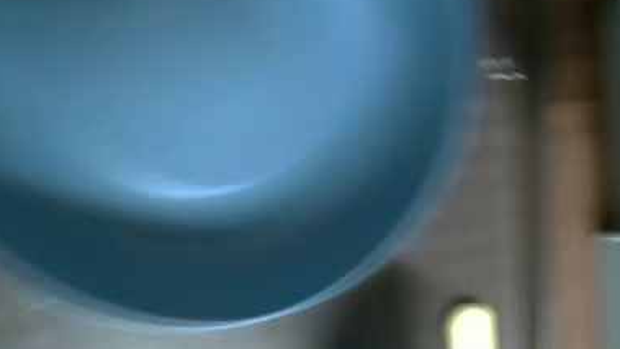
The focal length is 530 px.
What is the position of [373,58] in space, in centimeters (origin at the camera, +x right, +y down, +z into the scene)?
(2.9, -5.2, 24.4)

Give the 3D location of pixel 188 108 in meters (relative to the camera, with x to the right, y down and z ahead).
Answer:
(-0.049, -0.026, 0.228)

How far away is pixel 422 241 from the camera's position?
0.276 meters

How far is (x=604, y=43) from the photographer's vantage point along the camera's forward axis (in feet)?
1.023

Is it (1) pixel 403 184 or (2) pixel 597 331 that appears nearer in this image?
(1) pixel 403 184

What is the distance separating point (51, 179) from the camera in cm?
20.5

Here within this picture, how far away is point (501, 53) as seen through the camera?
0.945 ft

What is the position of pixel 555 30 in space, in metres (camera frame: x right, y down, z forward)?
(0.142, -0.084, 0.302)

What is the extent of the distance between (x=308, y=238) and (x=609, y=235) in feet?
0.676

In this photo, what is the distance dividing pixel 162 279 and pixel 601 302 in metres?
0.276

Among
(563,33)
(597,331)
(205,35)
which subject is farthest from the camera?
(597,331)

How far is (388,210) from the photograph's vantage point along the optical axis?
21.6cm

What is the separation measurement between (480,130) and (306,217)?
0.116 m

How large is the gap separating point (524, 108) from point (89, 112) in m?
0.223

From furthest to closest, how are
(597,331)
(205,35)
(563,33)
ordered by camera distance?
(597,331) → (563,33) → (205,35)

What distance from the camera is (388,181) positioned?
22.5 cm

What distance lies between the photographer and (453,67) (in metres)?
0.217

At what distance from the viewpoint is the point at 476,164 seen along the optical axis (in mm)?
287

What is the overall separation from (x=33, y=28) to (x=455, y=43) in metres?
0.158

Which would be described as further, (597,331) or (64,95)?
(597,331)

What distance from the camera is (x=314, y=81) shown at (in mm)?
247

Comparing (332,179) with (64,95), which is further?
(332,179)

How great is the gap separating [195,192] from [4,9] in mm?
92
